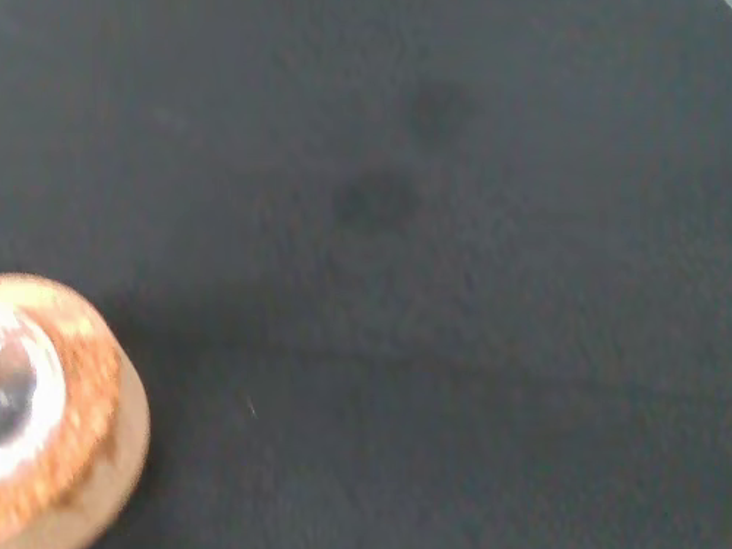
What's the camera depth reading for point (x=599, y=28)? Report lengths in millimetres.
348
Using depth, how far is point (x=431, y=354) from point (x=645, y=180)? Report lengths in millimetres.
99
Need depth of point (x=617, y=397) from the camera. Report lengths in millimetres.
263
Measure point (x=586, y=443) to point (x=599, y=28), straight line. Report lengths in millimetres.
172
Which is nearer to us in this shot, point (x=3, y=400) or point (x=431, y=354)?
point (x=3, y=400)
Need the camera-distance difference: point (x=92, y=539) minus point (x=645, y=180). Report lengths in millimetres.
-57
